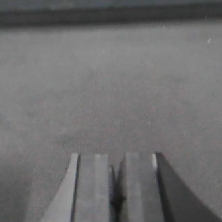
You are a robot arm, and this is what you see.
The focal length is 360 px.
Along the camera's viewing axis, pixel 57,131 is fifty-eight centimetres out.
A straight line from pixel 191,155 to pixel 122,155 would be ten centimetres long.
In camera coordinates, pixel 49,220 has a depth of nine centimetres.
